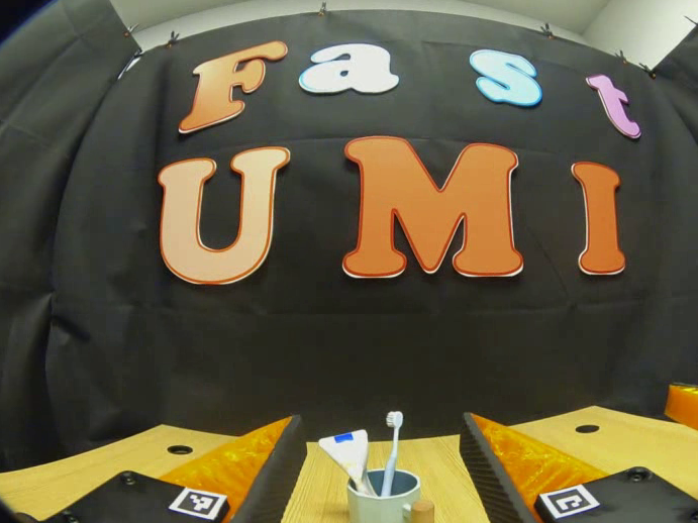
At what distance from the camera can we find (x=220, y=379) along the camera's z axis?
1.995 feet

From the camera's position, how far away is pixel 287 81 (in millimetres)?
712

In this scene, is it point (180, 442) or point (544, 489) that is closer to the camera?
point (544, 489)

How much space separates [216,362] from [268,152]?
534 millimetres

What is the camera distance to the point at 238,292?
65.0cm

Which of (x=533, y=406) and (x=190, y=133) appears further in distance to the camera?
(x=190, y=133)

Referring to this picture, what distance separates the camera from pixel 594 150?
24.33 inches

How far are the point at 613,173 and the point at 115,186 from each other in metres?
1.247

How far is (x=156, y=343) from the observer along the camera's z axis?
0.629 metres

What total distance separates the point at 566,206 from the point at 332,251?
1.848 feet

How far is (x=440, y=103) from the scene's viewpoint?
0.678 m

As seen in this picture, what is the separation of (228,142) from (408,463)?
858mm

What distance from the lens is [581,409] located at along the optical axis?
556mm

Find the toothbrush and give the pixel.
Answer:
(392,455)

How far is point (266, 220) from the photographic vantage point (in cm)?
67.0

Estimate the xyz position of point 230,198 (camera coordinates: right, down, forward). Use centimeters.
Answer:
(-26.8, -16.3, 68.4)

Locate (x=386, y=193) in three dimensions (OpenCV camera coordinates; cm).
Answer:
(7.7, -16.5, 66.8)

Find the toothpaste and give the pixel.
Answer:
(349, 455)

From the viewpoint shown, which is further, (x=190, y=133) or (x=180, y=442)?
(x=190, y=133)
